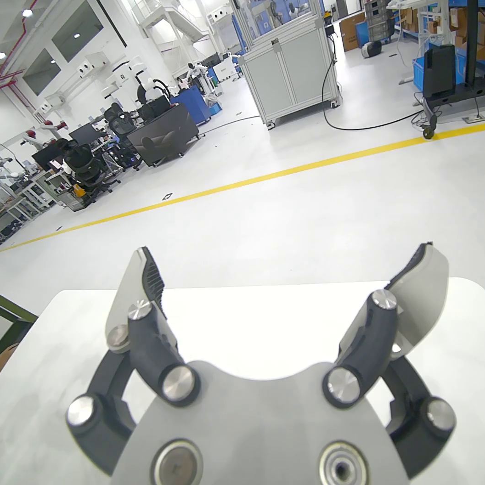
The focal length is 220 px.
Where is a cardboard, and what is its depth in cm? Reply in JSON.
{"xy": [348, 24], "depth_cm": 390.8}
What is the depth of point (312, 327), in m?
0.288
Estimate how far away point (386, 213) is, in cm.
114.6
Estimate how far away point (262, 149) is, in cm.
241.4
